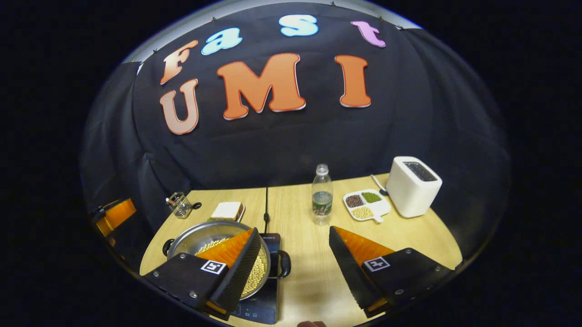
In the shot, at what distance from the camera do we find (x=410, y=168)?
372 mm

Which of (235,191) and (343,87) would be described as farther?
(235,191)

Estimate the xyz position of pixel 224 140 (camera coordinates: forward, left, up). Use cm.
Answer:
(61.3, 30.9, 13.9)

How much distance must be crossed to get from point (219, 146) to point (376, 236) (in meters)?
0.747

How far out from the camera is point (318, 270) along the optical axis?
26.2 cm

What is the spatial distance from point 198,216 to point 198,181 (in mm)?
332

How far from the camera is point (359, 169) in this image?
726mm

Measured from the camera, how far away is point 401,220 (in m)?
0.350

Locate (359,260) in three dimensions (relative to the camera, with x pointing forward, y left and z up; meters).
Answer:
(0.072, -0.047, -0.073)

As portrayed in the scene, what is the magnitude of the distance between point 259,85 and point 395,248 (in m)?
0.808

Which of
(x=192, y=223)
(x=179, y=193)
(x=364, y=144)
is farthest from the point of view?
(x=364, y=144)

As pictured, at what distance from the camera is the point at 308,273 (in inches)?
10.21

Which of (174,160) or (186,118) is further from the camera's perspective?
(174,160)

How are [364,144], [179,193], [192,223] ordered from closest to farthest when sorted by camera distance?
[192,223] < [179,193] < [364,144]

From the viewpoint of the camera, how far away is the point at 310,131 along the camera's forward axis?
2.040 ft

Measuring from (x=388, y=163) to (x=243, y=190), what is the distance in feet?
2.672

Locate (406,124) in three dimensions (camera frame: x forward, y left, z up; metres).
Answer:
(0.602, -0.658, 0.278)

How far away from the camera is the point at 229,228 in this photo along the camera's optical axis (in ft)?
1.042

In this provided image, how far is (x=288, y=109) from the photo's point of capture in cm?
56.4

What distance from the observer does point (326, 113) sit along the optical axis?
1.914 feet

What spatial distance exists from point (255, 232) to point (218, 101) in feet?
2.070

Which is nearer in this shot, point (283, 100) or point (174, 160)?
point (283, 100)

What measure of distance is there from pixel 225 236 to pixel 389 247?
462 millimetres
